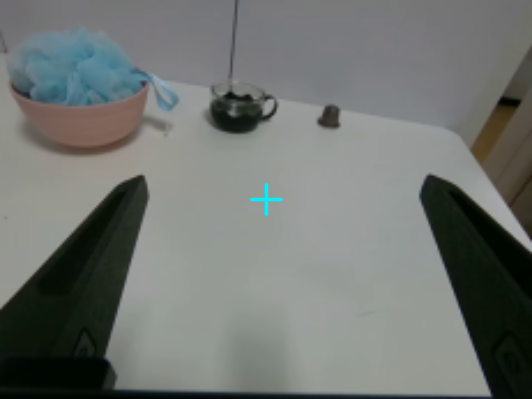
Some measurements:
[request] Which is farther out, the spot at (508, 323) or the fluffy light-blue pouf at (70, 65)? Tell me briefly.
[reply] The fluffy light-blue pouf at (70, 65) is the farther one.
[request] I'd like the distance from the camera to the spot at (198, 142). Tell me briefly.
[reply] I'd estimate 18.7 in.
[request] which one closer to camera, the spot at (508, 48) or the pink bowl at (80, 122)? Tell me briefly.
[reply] The pink bowl at (80, 122), I think.
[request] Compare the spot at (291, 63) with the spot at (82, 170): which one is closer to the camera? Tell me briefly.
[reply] Should be the spot at (82, 170).
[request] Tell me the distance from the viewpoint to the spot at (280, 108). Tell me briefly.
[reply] 23.2 in or so.
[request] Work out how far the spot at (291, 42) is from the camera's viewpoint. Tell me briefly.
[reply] Estimated at 22.0 in.
